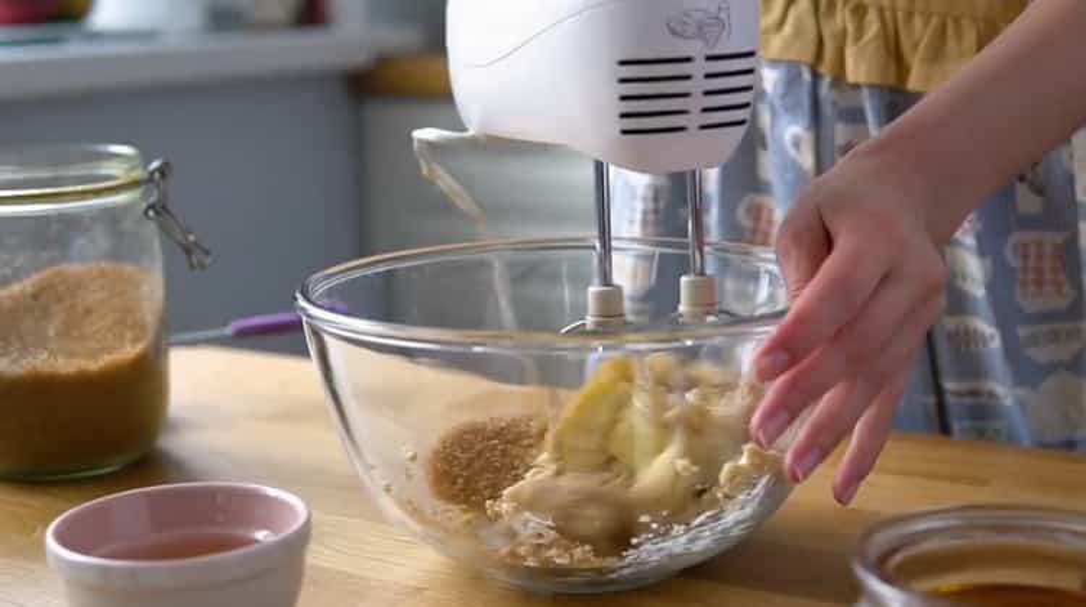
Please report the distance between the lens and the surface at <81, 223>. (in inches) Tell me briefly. 50.4 inches, roughly.
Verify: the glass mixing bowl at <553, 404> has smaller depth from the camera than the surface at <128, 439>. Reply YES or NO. YES
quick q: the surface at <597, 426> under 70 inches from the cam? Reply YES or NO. YES
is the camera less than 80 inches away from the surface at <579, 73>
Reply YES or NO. YES
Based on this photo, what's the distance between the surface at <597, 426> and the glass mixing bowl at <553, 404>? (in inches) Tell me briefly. It's about 0.9 inches.
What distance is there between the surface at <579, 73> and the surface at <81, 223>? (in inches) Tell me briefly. I get 14.4 inches.
